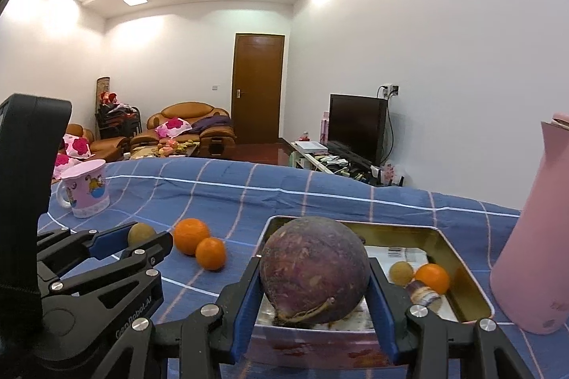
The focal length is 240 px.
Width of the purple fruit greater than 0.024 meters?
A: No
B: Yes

B

